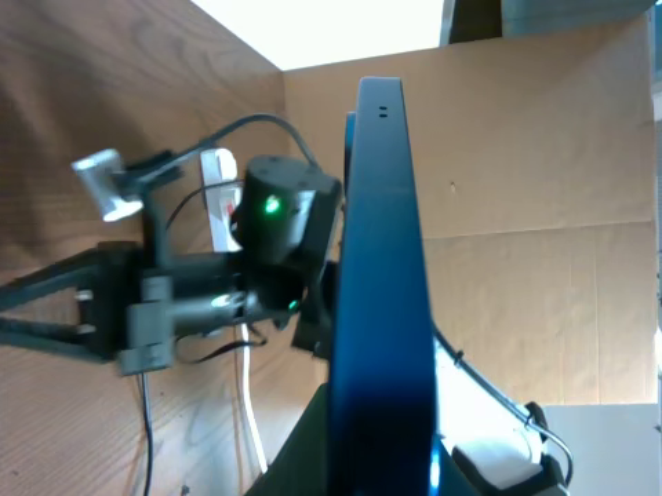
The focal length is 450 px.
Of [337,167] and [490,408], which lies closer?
[490,408]

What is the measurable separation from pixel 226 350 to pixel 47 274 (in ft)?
1.29

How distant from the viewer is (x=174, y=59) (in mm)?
592

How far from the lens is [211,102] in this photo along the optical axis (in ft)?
2.25

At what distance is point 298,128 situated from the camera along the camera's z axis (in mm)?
1043

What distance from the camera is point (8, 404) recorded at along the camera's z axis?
0.33m

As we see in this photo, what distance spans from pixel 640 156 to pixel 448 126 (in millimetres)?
389

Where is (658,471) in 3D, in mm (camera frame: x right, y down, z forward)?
(2337, 1603, 2979)

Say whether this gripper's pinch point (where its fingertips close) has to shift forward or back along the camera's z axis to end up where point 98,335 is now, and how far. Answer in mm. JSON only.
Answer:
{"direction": "forward", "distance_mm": 190}

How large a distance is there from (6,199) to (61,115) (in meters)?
0.10

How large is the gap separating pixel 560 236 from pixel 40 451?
91.8 cm

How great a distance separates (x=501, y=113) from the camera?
2.993 feet

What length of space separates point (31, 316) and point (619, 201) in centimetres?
98.0

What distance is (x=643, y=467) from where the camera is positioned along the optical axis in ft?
9.85

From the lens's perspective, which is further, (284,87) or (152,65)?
(284,87)

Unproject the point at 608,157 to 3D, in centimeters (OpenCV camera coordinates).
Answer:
(56.7, -18.4, 86.4)

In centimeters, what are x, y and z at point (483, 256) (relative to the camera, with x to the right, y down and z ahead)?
(33.7, 2.0, 96.3)

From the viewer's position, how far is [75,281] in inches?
10.91

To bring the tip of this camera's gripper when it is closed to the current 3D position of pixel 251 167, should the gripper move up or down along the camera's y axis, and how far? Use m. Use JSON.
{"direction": "up", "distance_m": 0.088}

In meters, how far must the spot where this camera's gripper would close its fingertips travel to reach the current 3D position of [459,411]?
0.31

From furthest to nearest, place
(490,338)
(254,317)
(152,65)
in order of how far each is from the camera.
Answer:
(490,338), (152,65), (254,317)

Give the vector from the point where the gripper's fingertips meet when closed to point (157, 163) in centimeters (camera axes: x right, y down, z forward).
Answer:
(-11.3, -8.6, 19.2)

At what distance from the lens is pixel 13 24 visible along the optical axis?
0.36m

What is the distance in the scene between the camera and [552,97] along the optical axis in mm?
880

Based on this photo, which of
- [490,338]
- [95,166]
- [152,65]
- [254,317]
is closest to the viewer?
[95,166]

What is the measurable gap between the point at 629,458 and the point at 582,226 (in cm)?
308.5
